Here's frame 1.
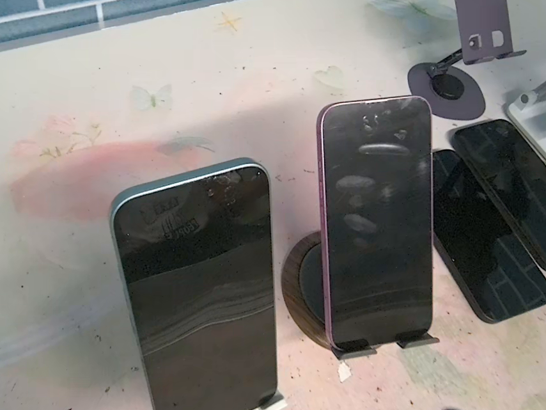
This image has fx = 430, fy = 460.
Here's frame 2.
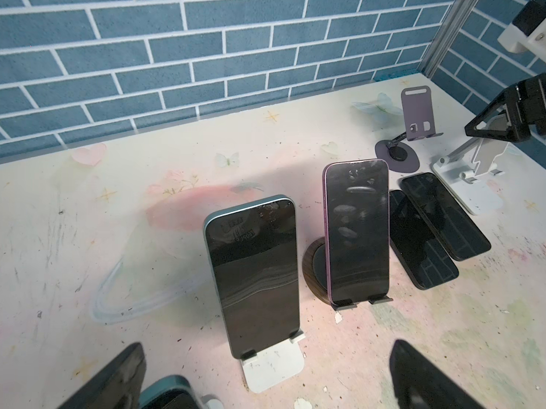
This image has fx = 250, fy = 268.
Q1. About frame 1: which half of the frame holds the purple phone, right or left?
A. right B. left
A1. A.

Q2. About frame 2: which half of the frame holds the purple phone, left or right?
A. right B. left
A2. A.

